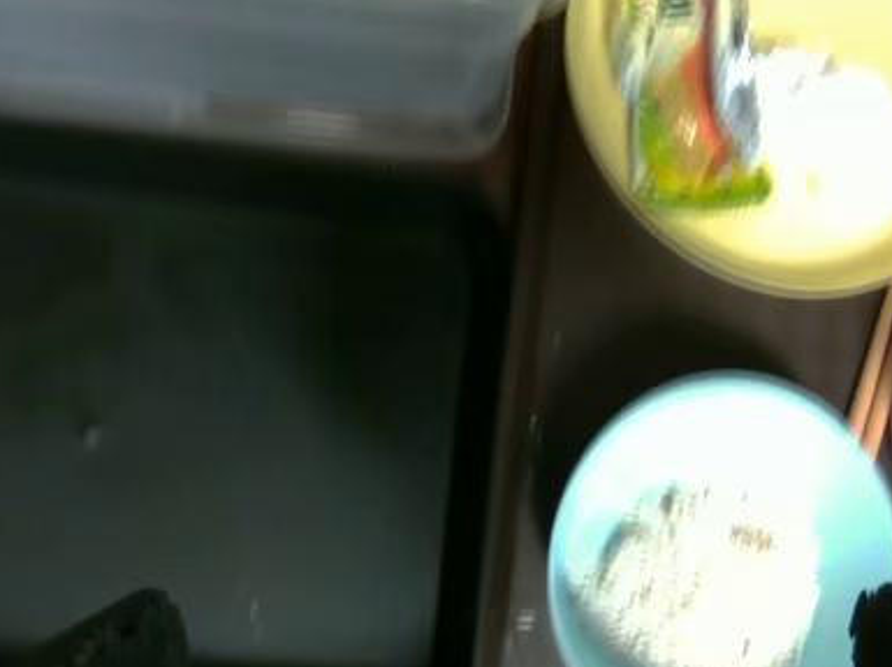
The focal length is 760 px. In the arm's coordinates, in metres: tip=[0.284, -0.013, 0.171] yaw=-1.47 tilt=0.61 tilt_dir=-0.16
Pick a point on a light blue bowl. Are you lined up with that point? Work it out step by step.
Light blue bowl: at (728, 427)
Going straight down, the gripper lands at: (420, 518)
Gap right in the picture ≈ 0.112 m
Gap up in the picture ≈ 0.034 m
Picture right, in the arm's axes = (cos(yaw), sin(yaw)) = (cos(-1.47), sin(-1.47)) = (0.101, -0.995)
Picture up, in the arm's axes = (-sin(yaw), cos(yaw)) = (0.995, 0.101)
Move = gap right * picture right + gap up * picture up = 0.112 * (0.101, -0.995) + 0.034 * (0.995, 0.101) = (0.045, -0.108) m
New position = tip + move = (0.284, -0.013) + (0.045, -0.108) = (0.329, -0.121) m
Distance to move = sqrt(0.045^2 + (-0.108)^2) = 0.117 m
Lined up (within 0.02 m)? 0.117 >= 0.02, so no
